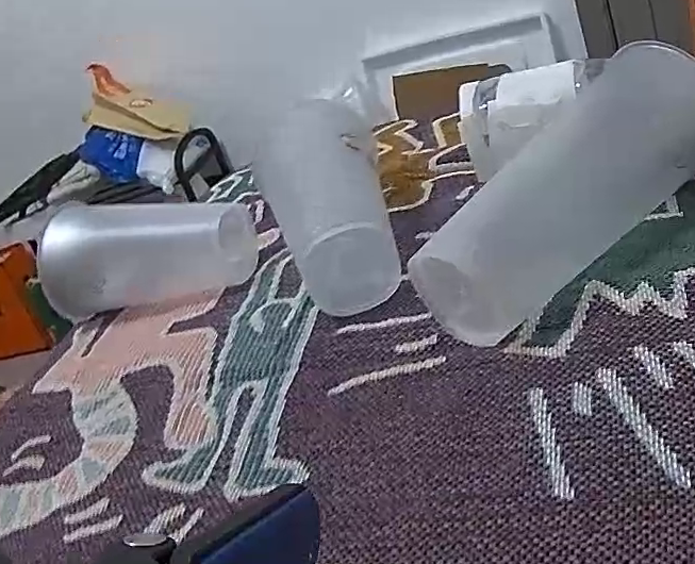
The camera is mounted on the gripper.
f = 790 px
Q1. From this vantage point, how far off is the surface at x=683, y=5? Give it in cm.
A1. 156.5

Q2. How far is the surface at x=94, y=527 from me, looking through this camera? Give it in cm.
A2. 35.2

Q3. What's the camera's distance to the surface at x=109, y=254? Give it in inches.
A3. 20.7

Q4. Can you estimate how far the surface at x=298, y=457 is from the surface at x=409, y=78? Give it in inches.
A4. 61.8

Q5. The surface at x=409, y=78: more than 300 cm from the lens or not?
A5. nope

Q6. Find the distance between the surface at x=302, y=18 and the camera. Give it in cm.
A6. 186.0

